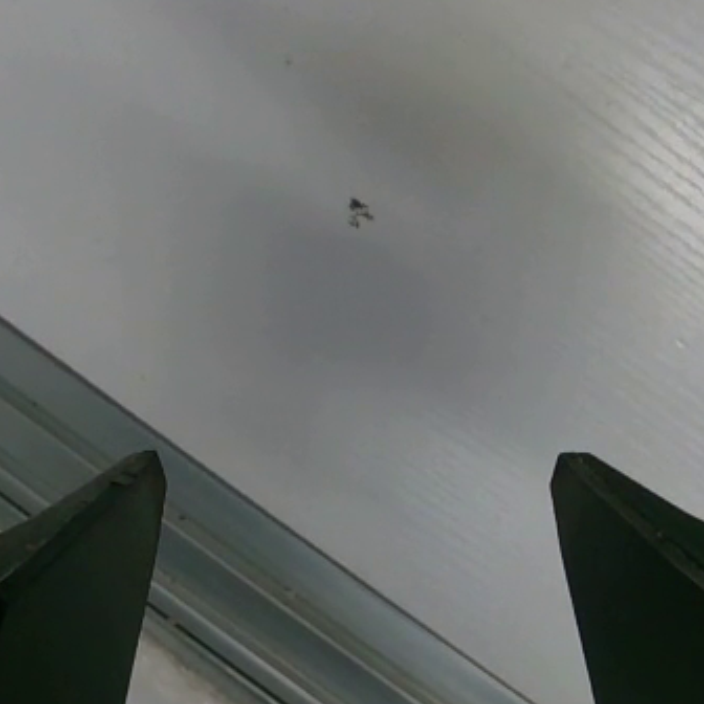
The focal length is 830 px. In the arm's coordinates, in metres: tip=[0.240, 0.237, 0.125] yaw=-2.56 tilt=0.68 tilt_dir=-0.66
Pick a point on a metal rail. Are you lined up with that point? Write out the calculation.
Metal rail: pixel (315, 589)
Going straight down, the gripper lands at: (462, 331)
Offset right in the picture ≈ -0.056 m
Offset up in the picture ≈ -0.105 m
Picture right, in the arm's axes = (cos(yaw), sin(yaw)) = (cos(-2.56), sin(-2.56)) = (-0.836, -0.549)
Picture up, in the arm's axes = (-sin(yaw), cos(yaw)) = (0.549, -0.836)
Move = offset right × picture right + offset up × picture up = -0.056 × (-0.836, -0.549) + (-0.105) × (0.549, -0.836) = (-0.011, 0.119) m
Goal = tip + move = (0.240, 0.237) + (-0.011, 0.119) = (0.229, 0.356) m
Distance to move = √((-0.011)² + 0.119²) = 0.120 m
Lined up (within 0.02 m)? 0.120 ≥ 0.02, so no
